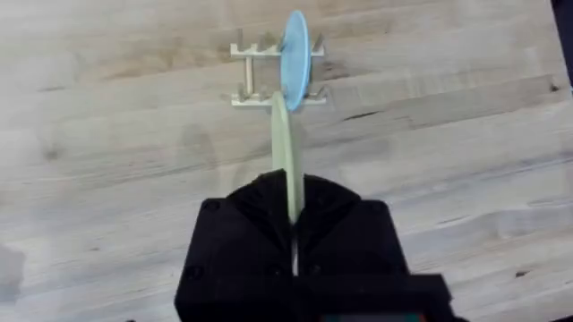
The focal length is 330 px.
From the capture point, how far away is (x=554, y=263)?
1.597 ft

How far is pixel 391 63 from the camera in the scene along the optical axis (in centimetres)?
47.6

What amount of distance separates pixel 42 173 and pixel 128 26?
0.718 ft

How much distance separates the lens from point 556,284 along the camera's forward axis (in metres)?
0.48

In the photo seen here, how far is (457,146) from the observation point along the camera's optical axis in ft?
1.57

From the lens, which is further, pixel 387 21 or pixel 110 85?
pixel 387 21

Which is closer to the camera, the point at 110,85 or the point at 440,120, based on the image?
the point at 110,85

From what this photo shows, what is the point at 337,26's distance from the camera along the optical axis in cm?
47.1

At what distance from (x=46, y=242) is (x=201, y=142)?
0.738ft

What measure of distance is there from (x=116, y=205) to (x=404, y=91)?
1.380 ft

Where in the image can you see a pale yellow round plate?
(281,153)

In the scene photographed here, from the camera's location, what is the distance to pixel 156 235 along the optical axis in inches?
16.54

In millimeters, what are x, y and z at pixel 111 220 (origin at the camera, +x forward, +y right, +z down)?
(415, -227, 82)

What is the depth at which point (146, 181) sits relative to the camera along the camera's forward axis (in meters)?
0.42

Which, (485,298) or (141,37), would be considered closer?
(141,37)

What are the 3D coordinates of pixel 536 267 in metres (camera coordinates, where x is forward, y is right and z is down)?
(0.483, 0.363, 0.165)

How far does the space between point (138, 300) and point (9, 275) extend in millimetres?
154

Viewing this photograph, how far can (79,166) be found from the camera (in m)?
0.41
